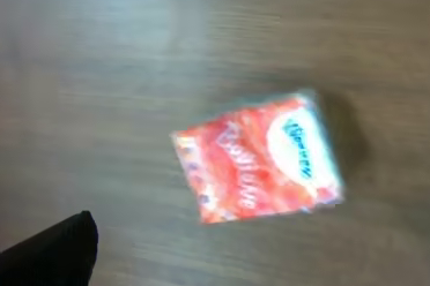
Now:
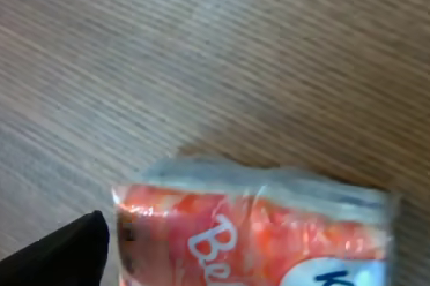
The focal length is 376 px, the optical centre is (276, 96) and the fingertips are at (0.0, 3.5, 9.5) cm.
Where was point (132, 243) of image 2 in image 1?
[189, 155]
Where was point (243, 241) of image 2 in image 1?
[242, 130]
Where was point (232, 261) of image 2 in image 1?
[240, 141]
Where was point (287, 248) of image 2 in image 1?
[262, 123]
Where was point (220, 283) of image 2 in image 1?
[237, 156]
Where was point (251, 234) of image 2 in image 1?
[244, 125]
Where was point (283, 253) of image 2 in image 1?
[261, 126]
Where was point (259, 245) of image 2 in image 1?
[250, 128]
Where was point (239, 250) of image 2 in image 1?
[242, 135]
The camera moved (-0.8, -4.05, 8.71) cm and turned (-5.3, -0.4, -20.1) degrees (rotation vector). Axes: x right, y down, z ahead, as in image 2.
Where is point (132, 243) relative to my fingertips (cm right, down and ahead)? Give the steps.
Same point in image 1: (189, 155)
Lens distortion: small
With the camera's turn undone = (189, 155) rotated by (5.3, 0.4, 20.1) degrees = (183, 88)
Shift in y = 88 − 243 = -155 px
Pixels from centre = 88 − 96 = -8 px
Depth = (focal length × move down − pixels from centre × move ahead) / shift = (376 × (-4.05) − (-8) × 8.71) / (-155) = (-1522.8 − (-69.68)) / (-155) = -1453.12 / (-155) = 9.4 cm
Right of the camera = (x − centre x) × depth / focal length = (132 − 276) × 9.4 / 376 = -3.6 cm
Down from the camera = (y − centre y) × depth / focal length = (243 − 96) × 9.4 / 376 = 3.7 cm
Offset = (right, down, depth) − fingertips = (-3.6, 3.7, 9.4) − (0.0, 3.5, 9.5) = (-3.6, 0.2, -0.1) cm
If I closed now, would that point be between the fingertips? maybe
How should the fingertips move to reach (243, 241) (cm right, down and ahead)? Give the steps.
Same point in image 1: (242, 130)
Lens distortion: small
With the camera's turn undone = (242, 130) rotated by (5.3, 0.4, 20.1) degrees = (241, 83)
Shift in y = 83 − 241 = -158 px
Pixels from centre = 83 − 96 = -13 px
Depth = (focal length × move down − pixels from centre × move ahead) / shift = (376 × (-4.05) − (-13) × 8.71) / (-158) = (-1522.8 − (-113.23)) / (-158) = -1409.57 / (-158) = 8.9 cm
Right of the camera = (x − centre x) × depth / focal length = (243 − 276) × 8.9 / 376 = -0.8 cm
Down from the camera = (y − centre y) × depth / focal length = (241 − 96) × 8.9 / 376 = 3.4 cm
Offset = (right, down, depth) − fingertips = (-0.8, 3.4, 8.9) − (0.0, 3.5, 9.5) = (-0.8, -0.1, -0.6) cm
If I closed now, would that point be between the fingertips? yes
